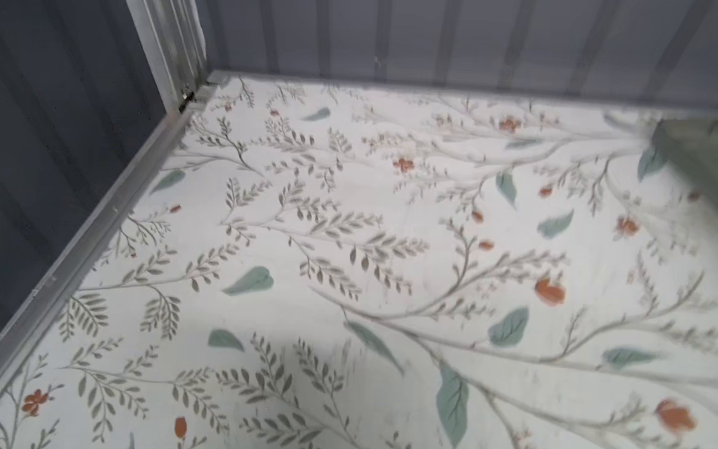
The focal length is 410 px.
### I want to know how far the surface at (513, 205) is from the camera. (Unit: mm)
296mm

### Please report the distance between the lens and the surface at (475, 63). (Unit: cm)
40.9cm

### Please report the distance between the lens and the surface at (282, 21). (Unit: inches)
16.2in

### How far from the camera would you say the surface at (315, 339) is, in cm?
22.6cm

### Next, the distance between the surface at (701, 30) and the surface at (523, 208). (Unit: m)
0.202m

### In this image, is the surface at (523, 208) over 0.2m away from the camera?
yes

